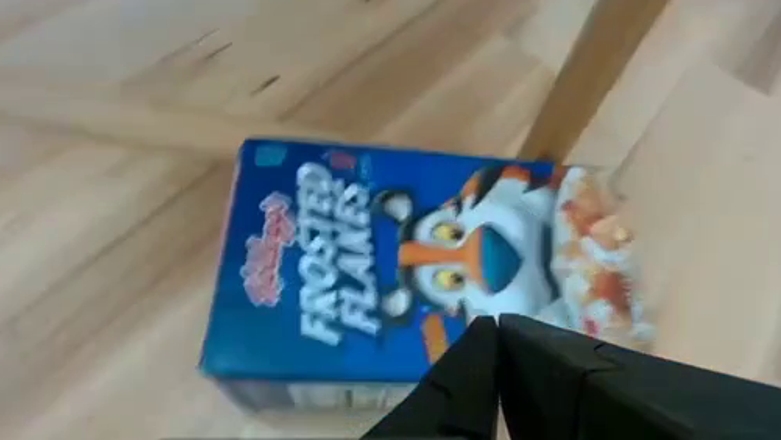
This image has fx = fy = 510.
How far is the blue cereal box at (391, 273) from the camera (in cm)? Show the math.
Physical span ≈ 11.5 cm
Opposite edges: (219, 273), (632, 273)
Apparent span = 632 - 219 = 413 px
Distance = focal length * physical span / apparent span = 510 * 11.5 / 413 = 14.2 cm
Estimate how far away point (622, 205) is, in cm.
22.5
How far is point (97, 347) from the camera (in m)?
0.15
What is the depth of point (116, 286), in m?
0.16
